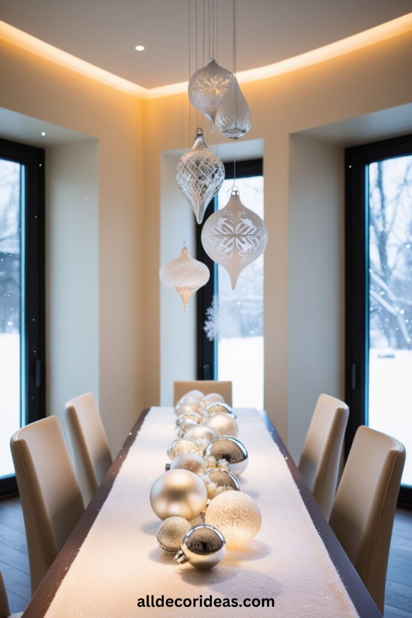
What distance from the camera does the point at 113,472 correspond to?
82.0 inches

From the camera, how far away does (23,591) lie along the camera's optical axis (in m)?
2.66

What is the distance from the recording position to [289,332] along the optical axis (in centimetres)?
397

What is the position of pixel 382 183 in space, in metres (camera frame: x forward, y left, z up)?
(4.15, -1.25, 0.89)

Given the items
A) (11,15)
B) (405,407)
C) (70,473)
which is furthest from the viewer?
(405,407)

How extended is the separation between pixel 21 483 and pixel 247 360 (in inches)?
116

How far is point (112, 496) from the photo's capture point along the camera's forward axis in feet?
5.98

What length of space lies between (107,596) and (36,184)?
3662mm

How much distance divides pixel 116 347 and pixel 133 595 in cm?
316

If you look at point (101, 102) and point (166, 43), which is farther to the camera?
point (101, 102)

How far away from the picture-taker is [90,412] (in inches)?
110

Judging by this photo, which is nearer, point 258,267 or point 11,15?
point 11,15

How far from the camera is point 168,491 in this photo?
58.2 inches

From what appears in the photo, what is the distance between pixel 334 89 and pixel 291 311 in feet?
4.81

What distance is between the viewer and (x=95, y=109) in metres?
4.12

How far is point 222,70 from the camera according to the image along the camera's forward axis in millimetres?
2434

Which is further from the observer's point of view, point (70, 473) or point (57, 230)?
point (57, 230)

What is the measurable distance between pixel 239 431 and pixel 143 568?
1.47 m

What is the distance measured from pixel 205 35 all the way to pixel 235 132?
141 centimetres

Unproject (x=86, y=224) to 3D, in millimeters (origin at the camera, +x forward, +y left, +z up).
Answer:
(4227, 863, 608)

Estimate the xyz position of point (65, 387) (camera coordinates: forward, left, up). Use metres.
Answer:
(4.32, 1.04, -0.58)

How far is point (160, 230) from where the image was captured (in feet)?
14.6

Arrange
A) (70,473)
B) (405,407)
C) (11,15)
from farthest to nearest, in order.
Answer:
(405,407), (11,15), (70,473)
